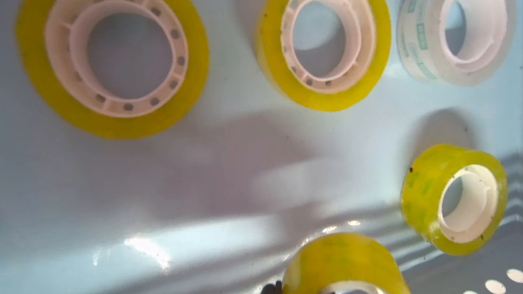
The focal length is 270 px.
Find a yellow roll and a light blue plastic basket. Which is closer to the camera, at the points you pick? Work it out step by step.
Yellow roll: pixel (458, 232), depth ≈ 13.1 cm
Light blue plastic basket: pixel (102, 253), depth ≈ 10.3 cm
Compare the depths: 10.3 < 13.1
Answer: light blue plastic basket
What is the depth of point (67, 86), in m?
0.077
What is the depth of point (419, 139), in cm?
13.3
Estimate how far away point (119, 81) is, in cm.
9.3
